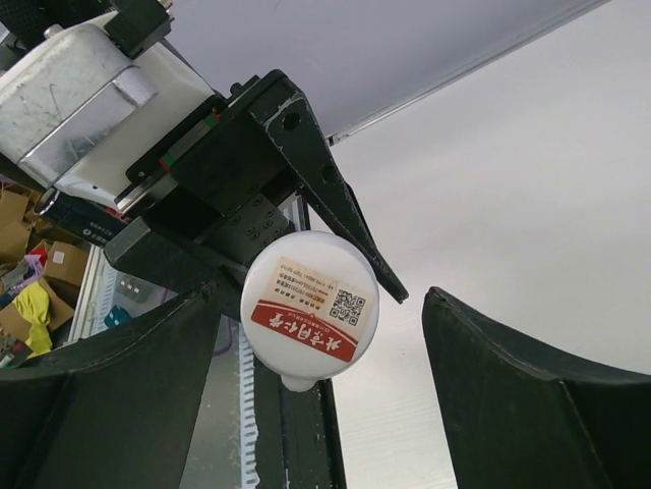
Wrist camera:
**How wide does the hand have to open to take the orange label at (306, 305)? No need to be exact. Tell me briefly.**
Looks like 2 cm.

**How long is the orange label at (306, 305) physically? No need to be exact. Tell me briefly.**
3 cm.

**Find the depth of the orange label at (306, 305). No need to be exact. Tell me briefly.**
Looks like 12 cm.

